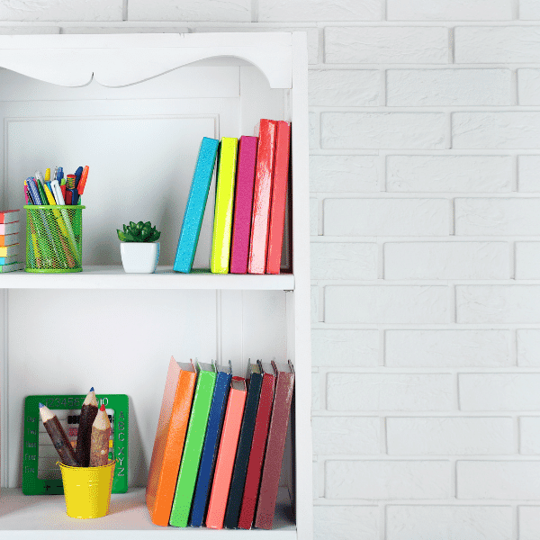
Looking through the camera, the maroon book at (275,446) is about 1.2 meters away.
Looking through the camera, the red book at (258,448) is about 1.2 meters away.
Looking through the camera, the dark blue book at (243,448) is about 1.2 meters away.
